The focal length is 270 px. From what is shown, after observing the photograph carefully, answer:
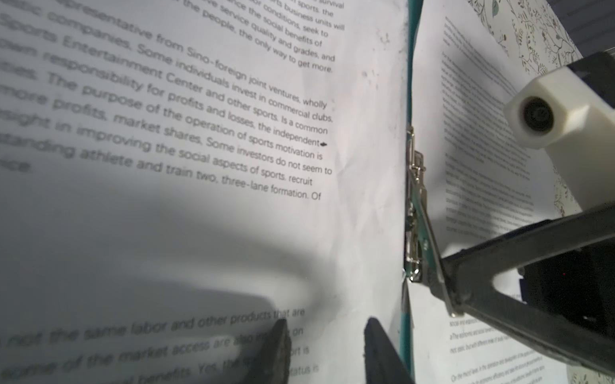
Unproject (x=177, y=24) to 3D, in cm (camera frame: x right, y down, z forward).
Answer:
(-4.4, -5.4, 9.3)

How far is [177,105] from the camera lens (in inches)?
3.55

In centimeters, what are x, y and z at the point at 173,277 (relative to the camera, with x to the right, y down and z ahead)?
(-4.0, 2.4, 8.5)

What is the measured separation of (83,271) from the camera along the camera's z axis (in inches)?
2.93

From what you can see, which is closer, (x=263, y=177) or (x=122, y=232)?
(x=122, y=232)

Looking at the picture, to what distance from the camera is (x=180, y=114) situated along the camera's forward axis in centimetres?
9.0

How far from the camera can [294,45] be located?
11.8 centimetres

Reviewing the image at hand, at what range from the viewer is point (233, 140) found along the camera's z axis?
0.10m

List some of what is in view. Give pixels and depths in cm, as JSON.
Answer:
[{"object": "clip", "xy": [413, 198], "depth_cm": 13.8}]

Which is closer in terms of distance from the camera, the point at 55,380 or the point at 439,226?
the point at 55,380

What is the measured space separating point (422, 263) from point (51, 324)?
13.8 cm

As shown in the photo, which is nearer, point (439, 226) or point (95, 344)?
point (95, 344)

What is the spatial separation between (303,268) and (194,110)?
6.7 centimetres

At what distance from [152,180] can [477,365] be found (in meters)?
0.20

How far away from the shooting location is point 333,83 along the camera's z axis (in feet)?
0.41

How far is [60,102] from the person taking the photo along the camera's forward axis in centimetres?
7.5

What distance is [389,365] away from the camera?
71mm

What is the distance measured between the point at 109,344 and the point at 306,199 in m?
0.07
